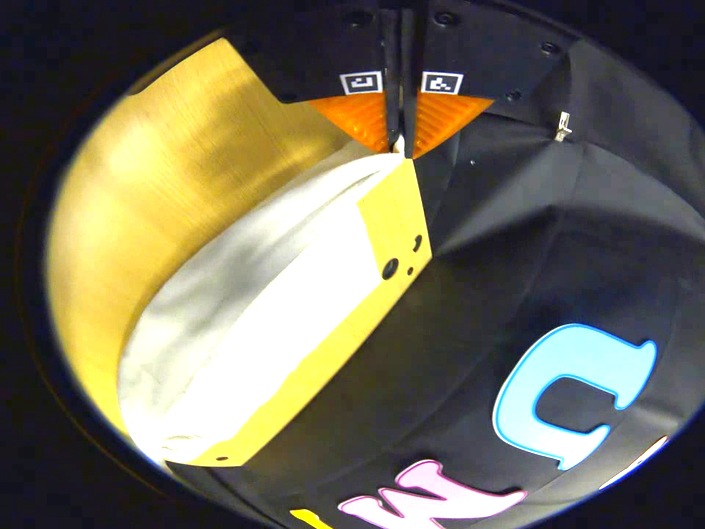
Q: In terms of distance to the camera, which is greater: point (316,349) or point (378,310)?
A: point (378,310)
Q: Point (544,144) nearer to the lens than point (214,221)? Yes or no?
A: No.
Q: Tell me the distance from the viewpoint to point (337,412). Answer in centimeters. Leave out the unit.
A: 43.2
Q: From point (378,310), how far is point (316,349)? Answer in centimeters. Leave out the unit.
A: 19.0
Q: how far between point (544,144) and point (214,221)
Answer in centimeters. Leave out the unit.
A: 73.3
